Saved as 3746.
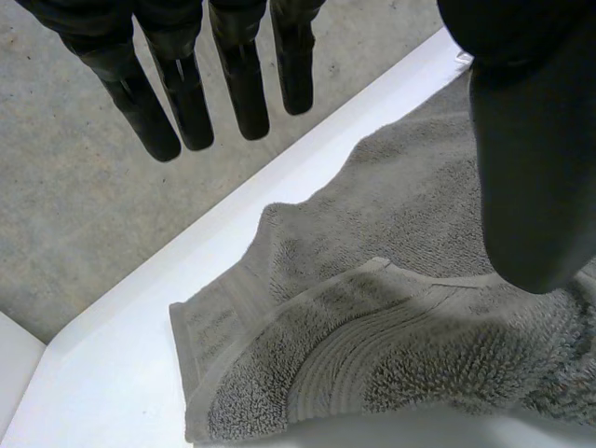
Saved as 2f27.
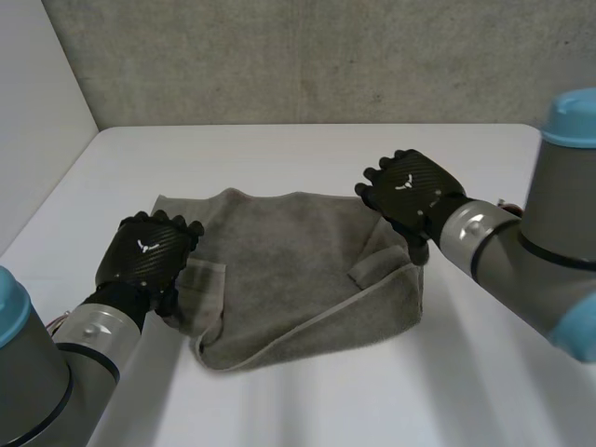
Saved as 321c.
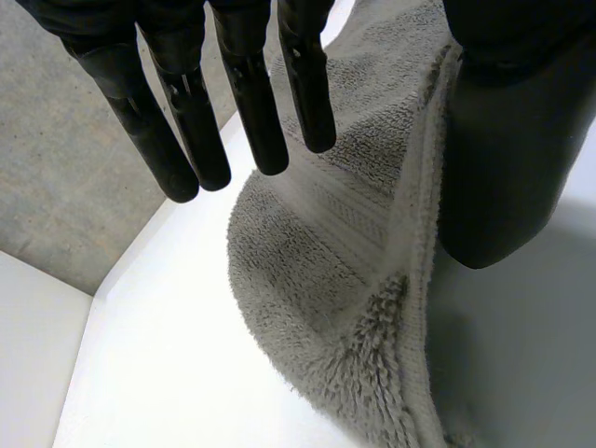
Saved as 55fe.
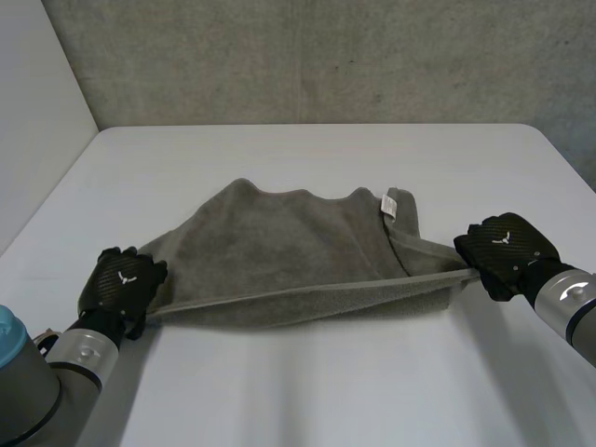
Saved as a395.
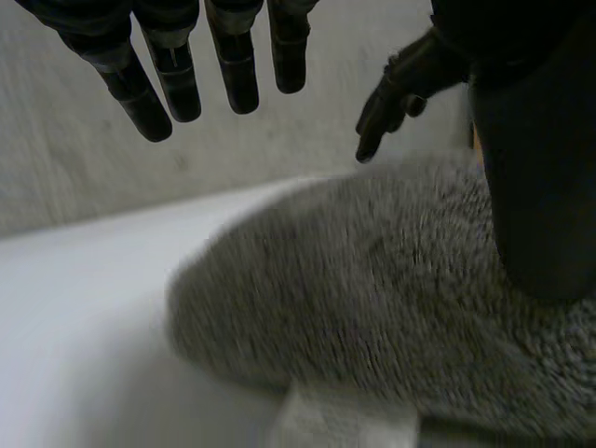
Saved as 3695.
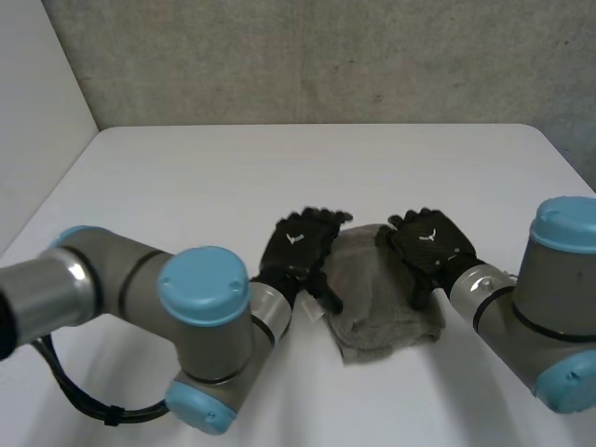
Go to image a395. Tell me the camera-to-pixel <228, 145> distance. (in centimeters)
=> about 72.2 centimeters
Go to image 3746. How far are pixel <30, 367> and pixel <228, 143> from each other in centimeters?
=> about 51.1 centimeters
